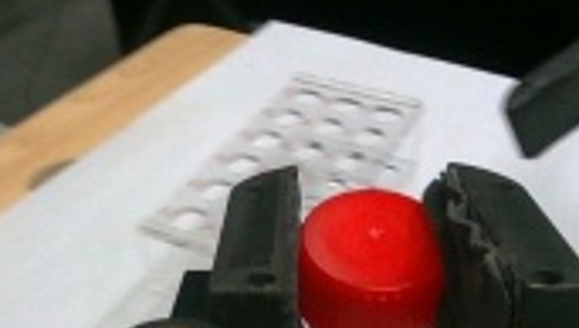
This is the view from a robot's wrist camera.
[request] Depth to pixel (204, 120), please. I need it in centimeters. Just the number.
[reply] 53.8
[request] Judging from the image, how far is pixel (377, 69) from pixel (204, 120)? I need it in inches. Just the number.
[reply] 5.8
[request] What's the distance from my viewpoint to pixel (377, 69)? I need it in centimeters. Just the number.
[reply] 59.0
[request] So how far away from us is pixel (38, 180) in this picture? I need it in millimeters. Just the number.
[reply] 516
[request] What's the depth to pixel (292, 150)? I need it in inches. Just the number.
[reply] 14.9
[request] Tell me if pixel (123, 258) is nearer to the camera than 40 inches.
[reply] yes
